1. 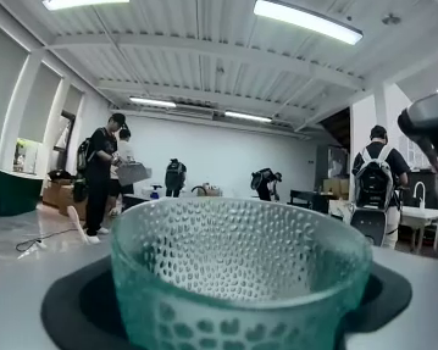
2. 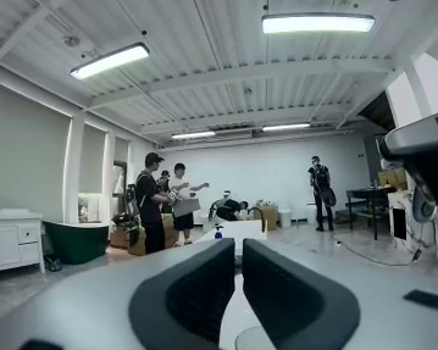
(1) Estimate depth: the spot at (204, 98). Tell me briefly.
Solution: Maybe 3.48 m.
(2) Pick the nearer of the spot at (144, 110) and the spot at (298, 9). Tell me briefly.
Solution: The closer one is the spot at (298, 9).
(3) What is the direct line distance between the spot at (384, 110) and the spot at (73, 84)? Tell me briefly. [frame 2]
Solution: It comes to 6.42 m.
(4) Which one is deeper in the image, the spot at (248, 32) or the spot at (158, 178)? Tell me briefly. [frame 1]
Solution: I think the spot at (158, 178).
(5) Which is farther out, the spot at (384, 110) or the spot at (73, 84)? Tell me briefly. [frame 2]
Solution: The spot at (384, 110) lies farther out.
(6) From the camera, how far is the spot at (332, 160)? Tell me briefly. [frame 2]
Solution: The depth is 4.39 m.
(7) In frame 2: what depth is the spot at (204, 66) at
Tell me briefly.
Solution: About 2.49 m from the camera.
